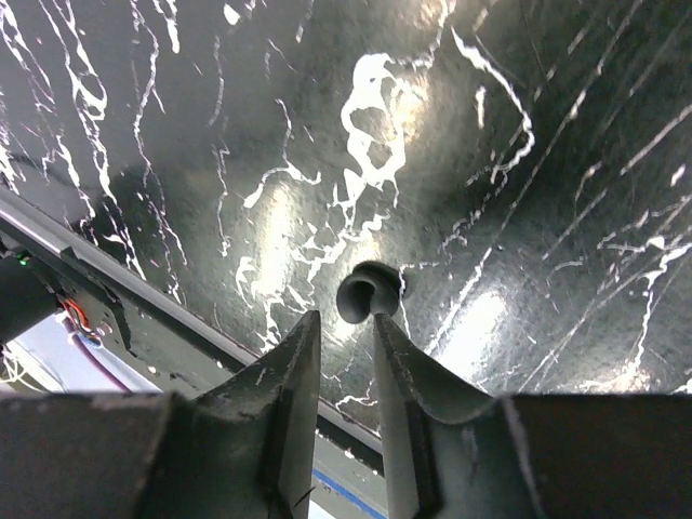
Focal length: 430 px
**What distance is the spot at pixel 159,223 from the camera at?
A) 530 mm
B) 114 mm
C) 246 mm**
C

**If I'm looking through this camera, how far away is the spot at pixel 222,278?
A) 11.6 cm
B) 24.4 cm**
B

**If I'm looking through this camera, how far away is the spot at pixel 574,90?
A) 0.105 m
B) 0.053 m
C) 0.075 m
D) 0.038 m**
A

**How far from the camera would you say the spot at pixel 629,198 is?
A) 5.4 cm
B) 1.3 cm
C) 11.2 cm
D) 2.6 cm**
C

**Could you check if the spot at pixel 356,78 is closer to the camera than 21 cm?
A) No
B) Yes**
B

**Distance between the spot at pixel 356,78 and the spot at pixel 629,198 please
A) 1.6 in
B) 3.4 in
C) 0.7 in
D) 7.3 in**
B

